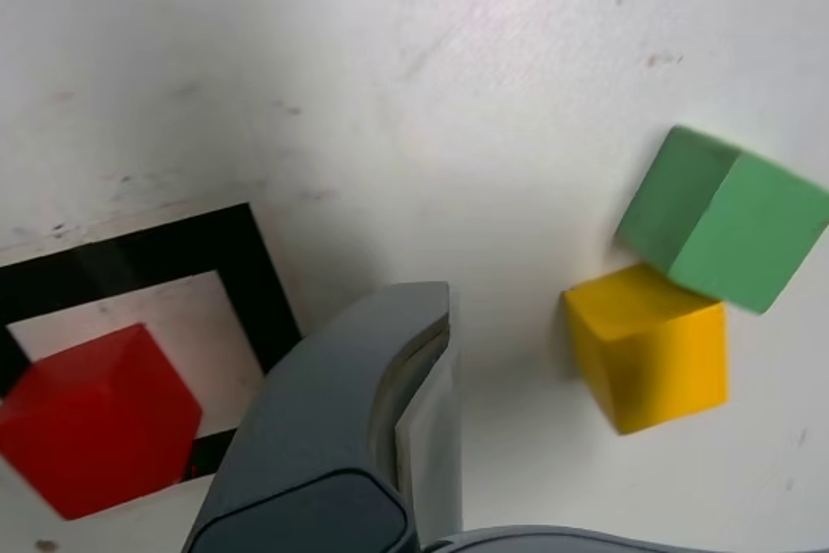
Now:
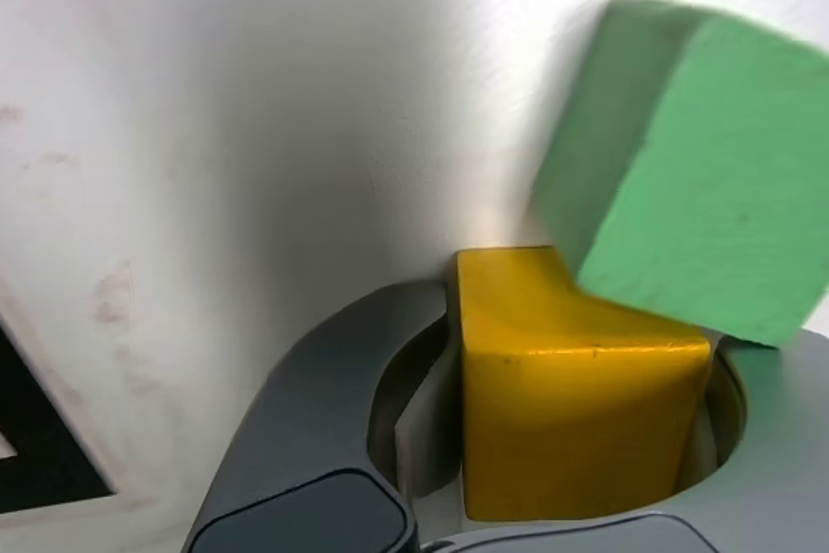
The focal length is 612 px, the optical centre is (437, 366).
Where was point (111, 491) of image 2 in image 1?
hidden
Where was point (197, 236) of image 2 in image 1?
[430, 239]
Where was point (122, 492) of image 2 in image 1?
hidden
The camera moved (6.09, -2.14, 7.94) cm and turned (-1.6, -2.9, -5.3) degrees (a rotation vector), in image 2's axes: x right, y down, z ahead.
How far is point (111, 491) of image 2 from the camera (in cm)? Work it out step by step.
Match in image 1: hidden, so can't triangulate
Depth by eye: about 16.0 cm
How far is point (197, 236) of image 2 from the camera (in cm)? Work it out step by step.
Match in image 1: (430, 239)
Lens distortion: small
Corrected for the turn = (430, 239) rotated by (1.6, 2.9, 5.3) degrees = (474, 222)
Parallax in x = 474 - 197 = 277 px
Pixels from centre = 474 - 437 = 37 px
Depth = (focal length * move right - pixels from centre * move ahead) / parallax = (612 * 6.09 - 37 * 7.94) / 277 = (3727.08 - 293.78) / 277 = 3433.3 / 277 = 12.4 cm
